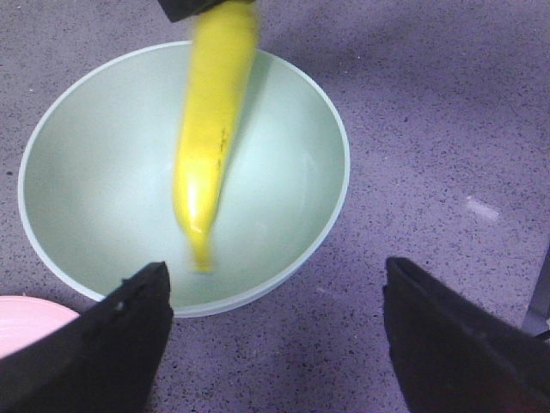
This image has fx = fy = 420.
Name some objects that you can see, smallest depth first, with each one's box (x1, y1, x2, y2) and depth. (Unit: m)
pink plate: [0, 296, 78, 358], 0.275 m
light green bowl: [18, 42, 350, 317], 0.299 m

